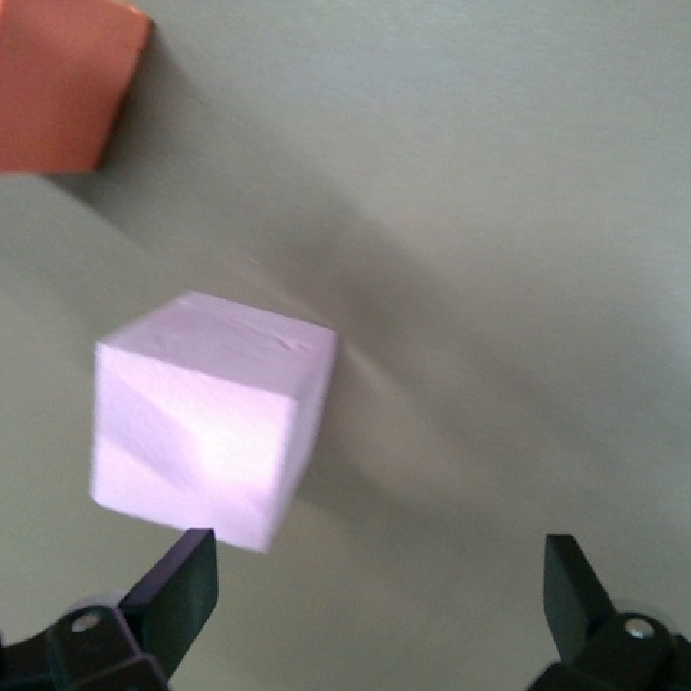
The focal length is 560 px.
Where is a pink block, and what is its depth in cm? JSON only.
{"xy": [212, 387], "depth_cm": 16.3}
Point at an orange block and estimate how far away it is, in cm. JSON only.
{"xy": [42, 68], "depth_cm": 15.6}
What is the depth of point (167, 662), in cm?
12.2
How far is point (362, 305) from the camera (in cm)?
21.5
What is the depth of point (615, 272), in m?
0.202
